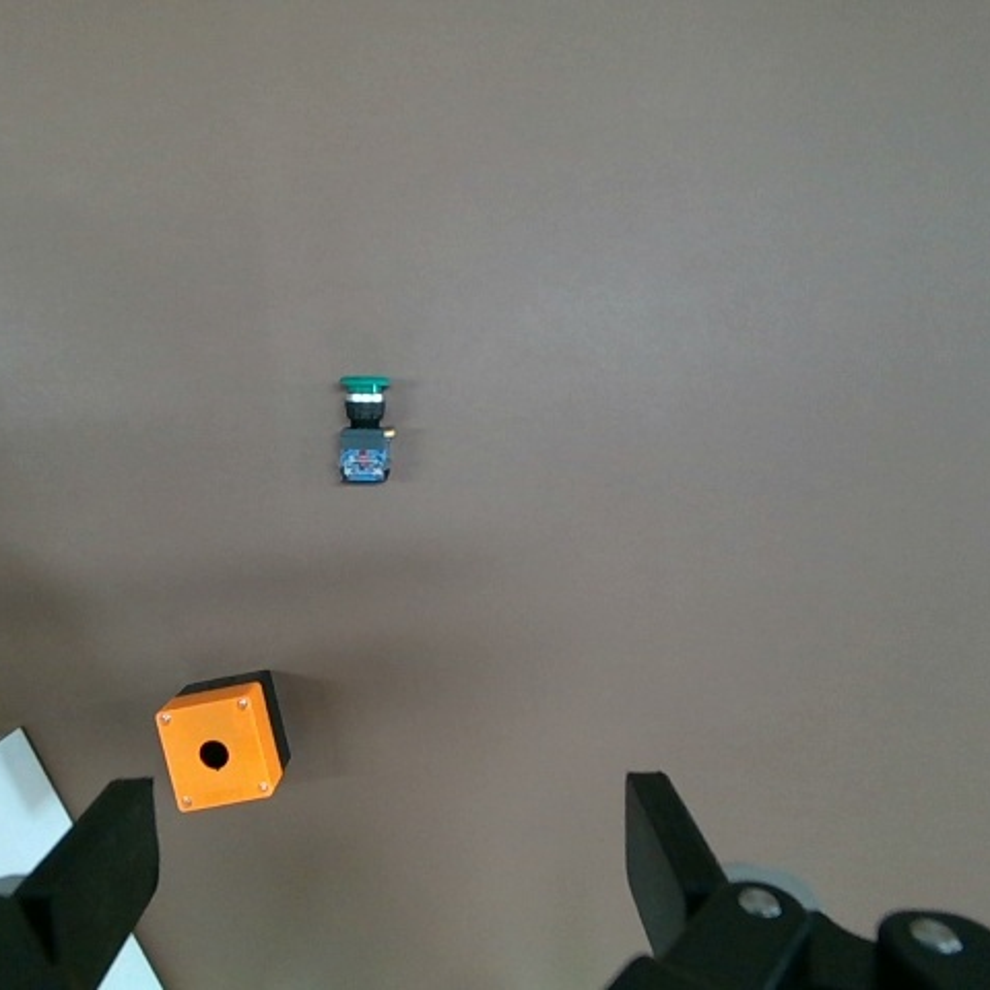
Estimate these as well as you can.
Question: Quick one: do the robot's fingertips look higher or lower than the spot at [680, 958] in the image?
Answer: higher

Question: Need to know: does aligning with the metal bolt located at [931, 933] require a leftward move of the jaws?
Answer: no

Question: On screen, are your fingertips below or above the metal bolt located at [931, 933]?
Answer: above

